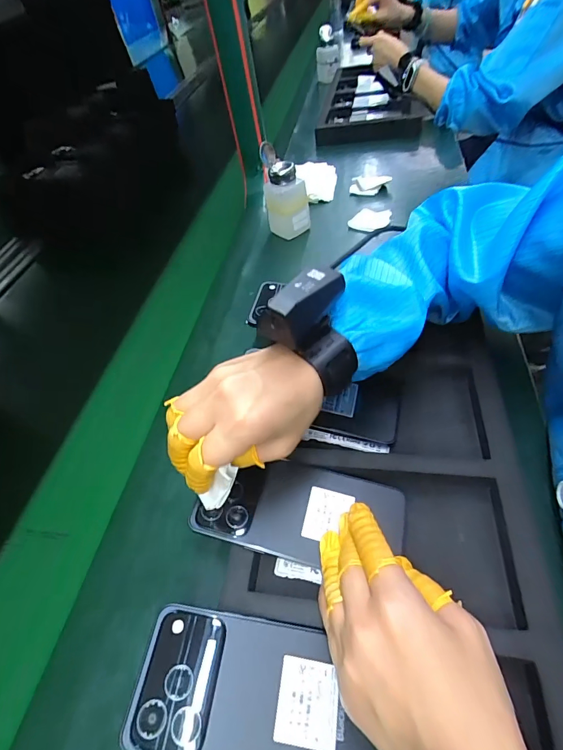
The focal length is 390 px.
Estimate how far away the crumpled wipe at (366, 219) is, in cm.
60.8
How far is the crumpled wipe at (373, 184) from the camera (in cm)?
66.9
